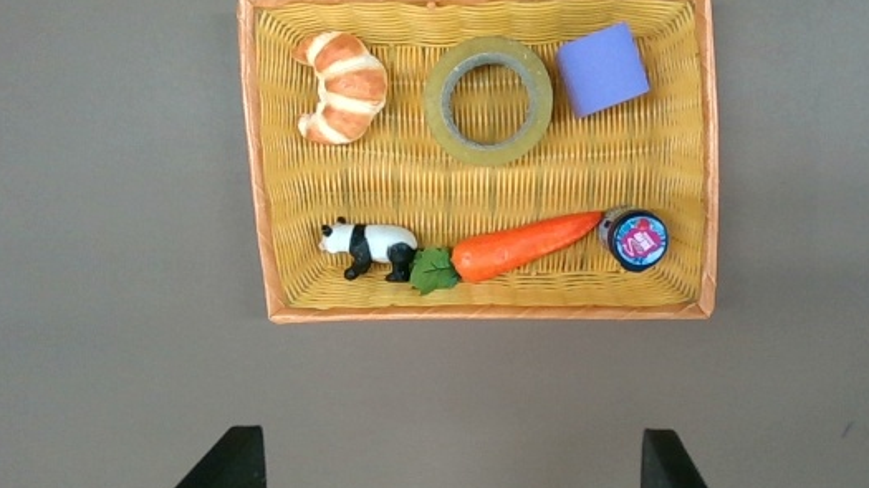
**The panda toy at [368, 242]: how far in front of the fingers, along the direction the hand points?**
43.0 centimetres

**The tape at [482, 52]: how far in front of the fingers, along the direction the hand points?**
40.0 centimetres

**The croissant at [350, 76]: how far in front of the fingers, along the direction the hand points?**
40.4 centimetres

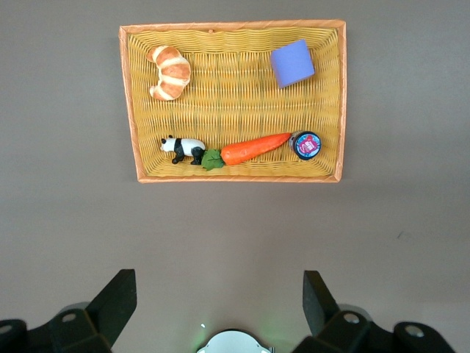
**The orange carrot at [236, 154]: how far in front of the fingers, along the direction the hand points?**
40.7 centimetres

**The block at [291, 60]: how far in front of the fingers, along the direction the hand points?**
34.8 centimetres

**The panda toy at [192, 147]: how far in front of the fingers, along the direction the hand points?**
41.2 centimetres

